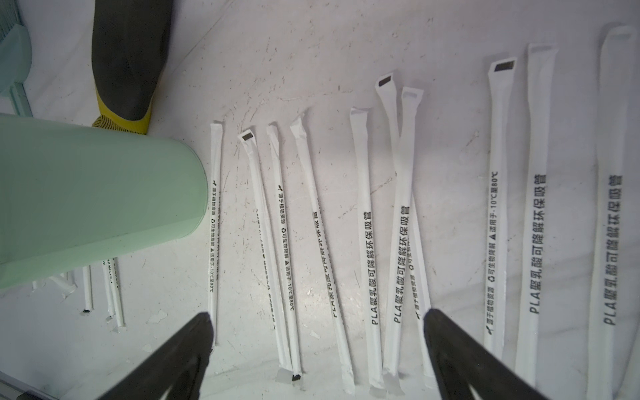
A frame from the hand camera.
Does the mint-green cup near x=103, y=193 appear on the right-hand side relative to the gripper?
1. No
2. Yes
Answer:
1
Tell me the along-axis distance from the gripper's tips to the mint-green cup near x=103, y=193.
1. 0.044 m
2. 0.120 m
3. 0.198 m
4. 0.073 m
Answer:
4
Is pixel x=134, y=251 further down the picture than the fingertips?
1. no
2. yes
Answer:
1
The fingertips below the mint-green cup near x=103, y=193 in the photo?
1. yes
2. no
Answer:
1
